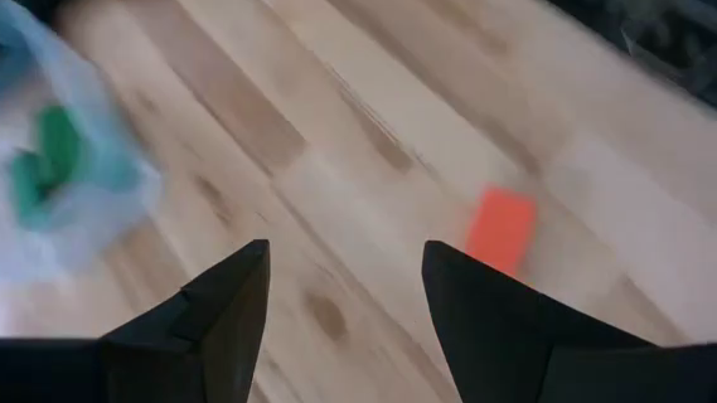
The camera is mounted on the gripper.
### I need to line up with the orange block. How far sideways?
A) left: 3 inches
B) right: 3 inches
B)

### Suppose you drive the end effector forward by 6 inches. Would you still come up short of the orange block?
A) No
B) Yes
A)

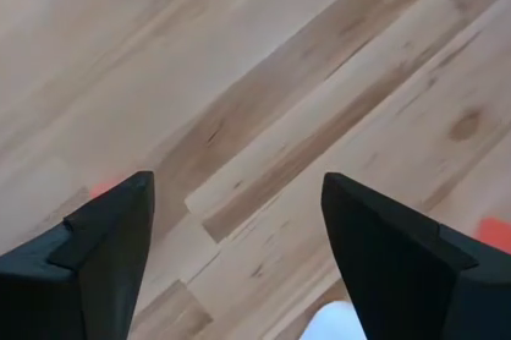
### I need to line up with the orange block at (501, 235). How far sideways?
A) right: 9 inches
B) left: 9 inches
A)

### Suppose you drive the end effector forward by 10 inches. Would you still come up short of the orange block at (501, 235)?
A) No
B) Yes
A)

